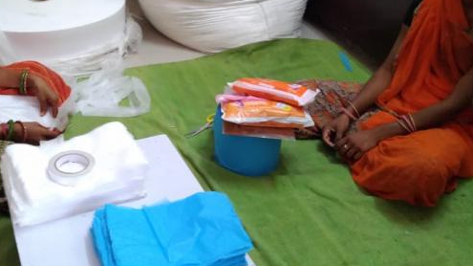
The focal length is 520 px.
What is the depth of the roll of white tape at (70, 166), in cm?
123.1
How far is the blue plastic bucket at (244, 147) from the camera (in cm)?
170.1
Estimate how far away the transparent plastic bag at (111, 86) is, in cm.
211.1
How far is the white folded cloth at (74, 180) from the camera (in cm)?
121.6
